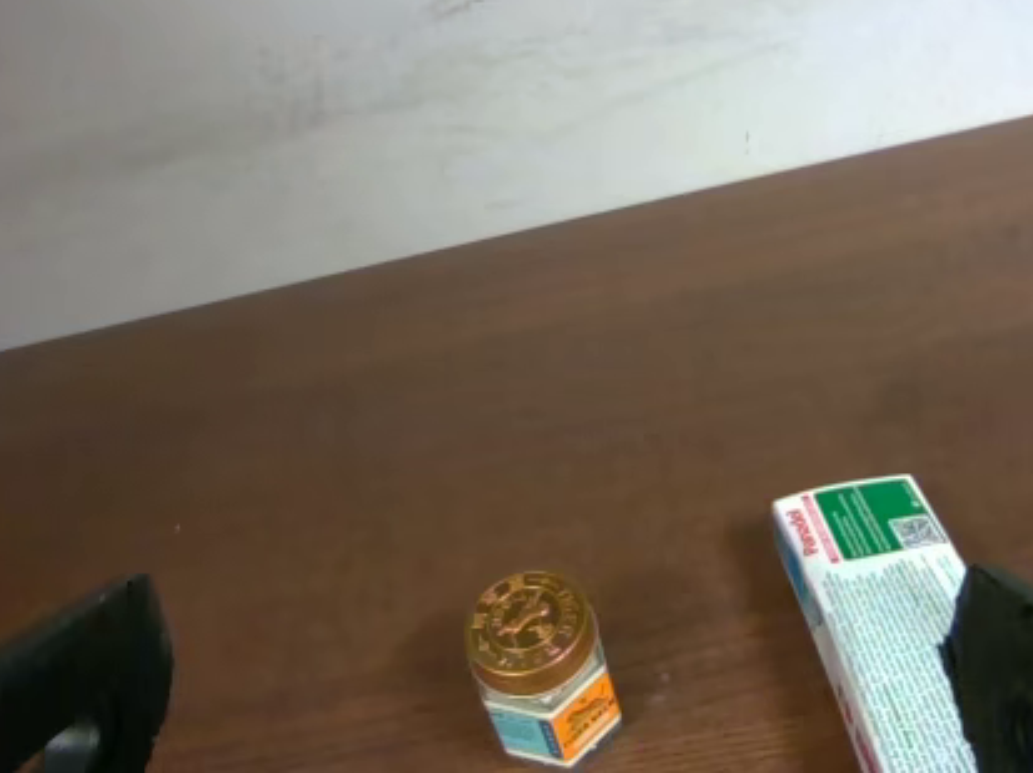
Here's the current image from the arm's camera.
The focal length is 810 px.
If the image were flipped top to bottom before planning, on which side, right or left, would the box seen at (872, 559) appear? Right
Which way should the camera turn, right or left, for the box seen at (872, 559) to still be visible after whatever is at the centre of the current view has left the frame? Right
